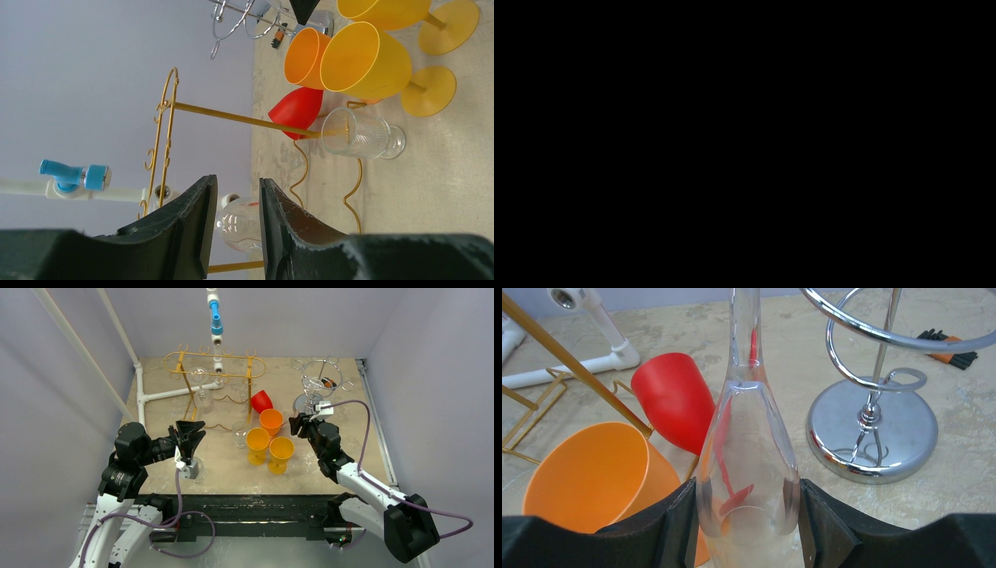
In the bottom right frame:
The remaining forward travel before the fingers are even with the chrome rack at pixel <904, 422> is 123 mm.
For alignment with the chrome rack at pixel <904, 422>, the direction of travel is right.
